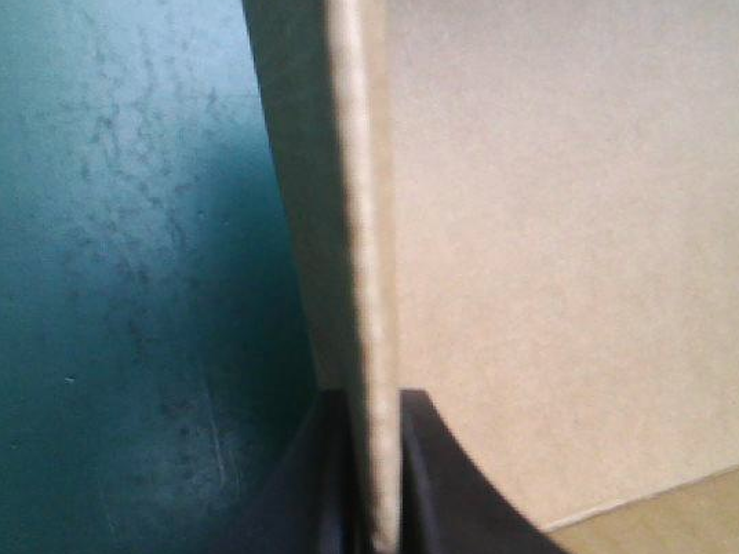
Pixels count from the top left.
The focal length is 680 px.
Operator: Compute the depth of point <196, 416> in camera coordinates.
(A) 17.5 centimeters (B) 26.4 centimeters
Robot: B
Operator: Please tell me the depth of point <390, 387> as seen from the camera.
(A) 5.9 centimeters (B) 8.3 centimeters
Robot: B
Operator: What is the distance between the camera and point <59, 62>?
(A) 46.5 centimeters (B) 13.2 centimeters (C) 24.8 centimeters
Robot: C
